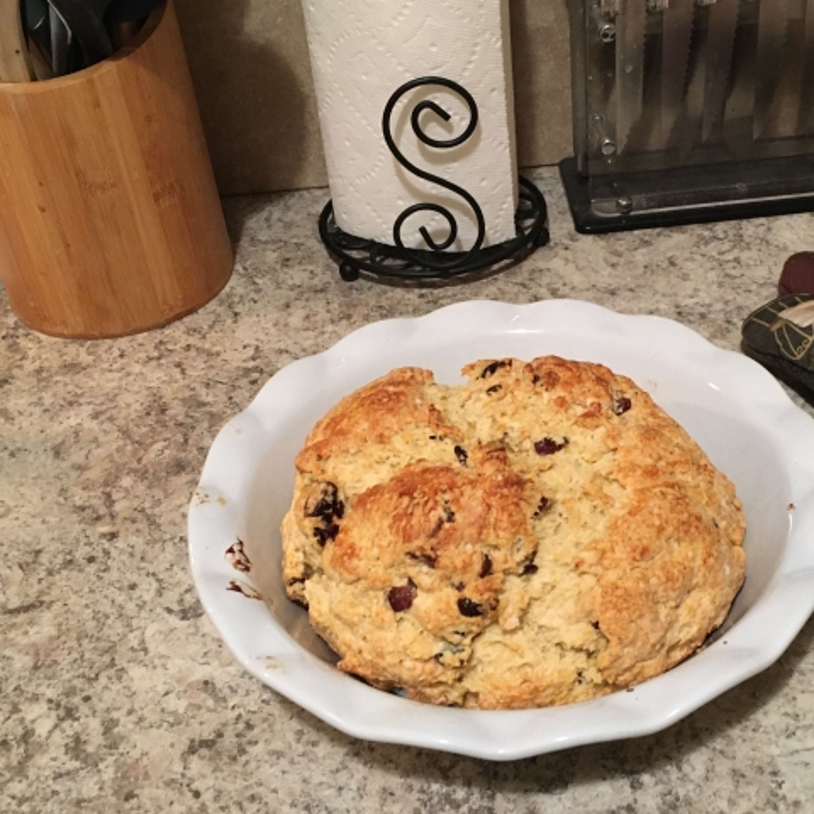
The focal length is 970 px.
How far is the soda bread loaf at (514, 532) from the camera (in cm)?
53.8
